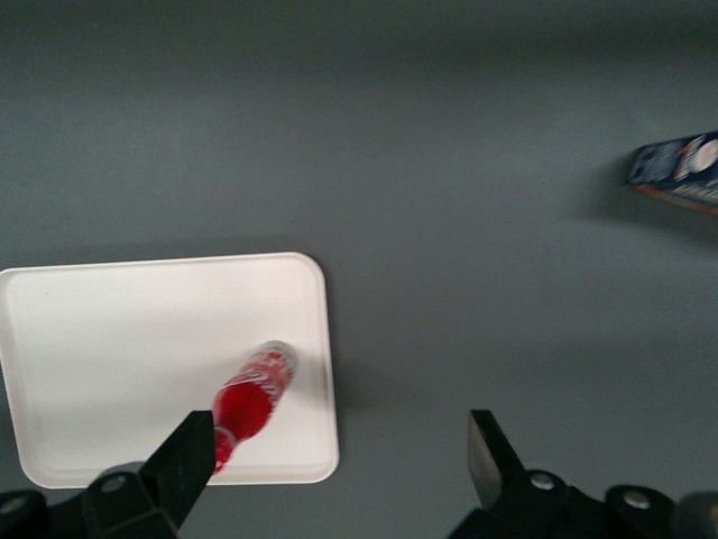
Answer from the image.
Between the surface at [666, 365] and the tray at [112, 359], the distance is 24.3 in.
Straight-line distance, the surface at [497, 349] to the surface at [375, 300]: 5.7 in.
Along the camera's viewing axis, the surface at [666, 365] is 18.5 in out.
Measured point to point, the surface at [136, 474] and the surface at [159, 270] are 16.0 in apart.
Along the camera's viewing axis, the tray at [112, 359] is 19.2 in out.
